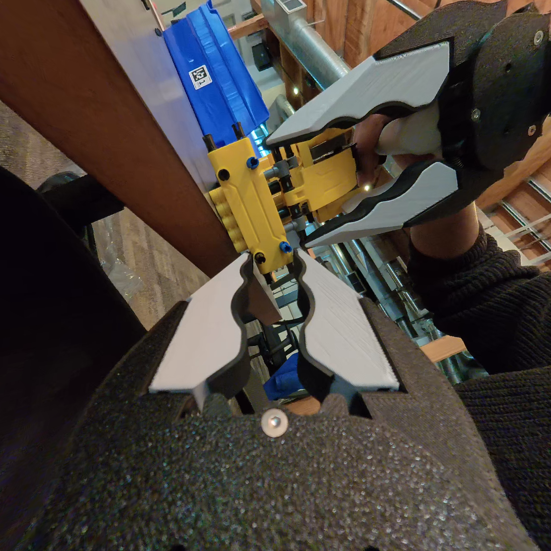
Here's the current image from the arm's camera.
Let me know the depth of the blue bin at x=214, y=74.
A) 0.13 meters B) 0.22 meters C) 0.08 meters D) 0.37 meters
D) 0.37 meters
i need the depth for the yellow brick-built model at x=253, y=208
A) 0.06 meters B) 0.03 meters C) 0.25 meters D) 0.13 meters
D) 0.13 meters
Please tell me the depth of the spot at x=366, y=103 as seen from the camera.
A) 0.26 meters B) 0.12 meters
B) 0.12 meters
So how much further back is the spot at x=515, y=337 than the spot at x=115, y=10, then?
A) 0.35 meters B) 0.18 meters
B) 0.18 meters
